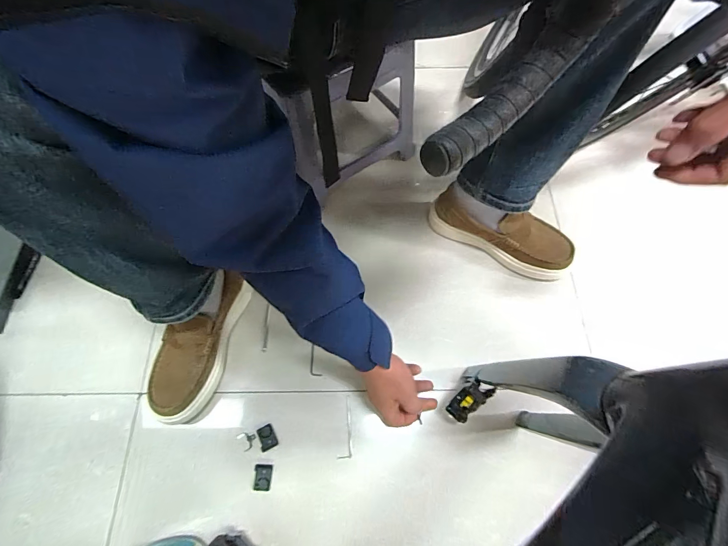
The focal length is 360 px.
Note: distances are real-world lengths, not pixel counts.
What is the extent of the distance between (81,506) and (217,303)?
13.84 inches

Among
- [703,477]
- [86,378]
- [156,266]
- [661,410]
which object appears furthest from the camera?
[86,378]

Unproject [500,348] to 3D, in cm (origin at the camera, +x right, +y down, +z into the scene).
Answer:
(24.2, 13.3, 63.0)

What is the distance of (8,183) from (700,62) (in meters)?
0.898

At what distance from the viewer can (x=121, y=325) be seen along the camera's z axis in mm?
638

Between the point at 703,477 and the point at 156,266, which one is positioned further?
the point at 156,266

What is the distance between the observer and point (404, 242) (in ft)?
2.308

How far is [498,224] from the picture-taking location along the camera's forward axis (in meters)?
0.620

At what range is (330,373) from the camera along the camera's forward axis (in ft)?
1.977

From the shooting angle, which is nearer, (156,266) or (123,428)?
(156,266)

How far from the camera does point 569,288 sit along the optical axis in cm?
66.4

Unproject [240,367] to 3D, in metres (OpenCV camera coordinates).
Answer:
(-0.210, 0.161, 0.609)

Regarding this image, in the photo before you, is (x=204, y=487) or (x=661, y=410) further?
(x=204, y=487)

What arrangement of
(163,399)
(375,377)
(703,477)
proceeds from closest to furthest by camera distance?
(703,477)
(375,377)
(163,399)

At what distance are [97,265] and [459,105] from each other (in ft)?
2.682

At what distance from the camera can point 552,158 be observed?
1.664 ft

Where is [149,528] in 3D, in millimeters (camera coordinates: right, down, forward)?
(-314, 374, 522)

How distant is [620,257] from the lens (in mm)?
1322

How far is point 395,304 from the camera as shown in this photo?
26.05 inches

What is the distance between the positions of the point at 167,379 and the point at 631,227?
5.009 ft

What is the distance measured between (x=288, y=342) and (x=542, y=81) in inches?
20.69

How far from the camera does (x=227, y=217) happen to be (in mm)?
314

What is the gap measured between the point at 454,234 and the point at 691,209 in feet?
3.346
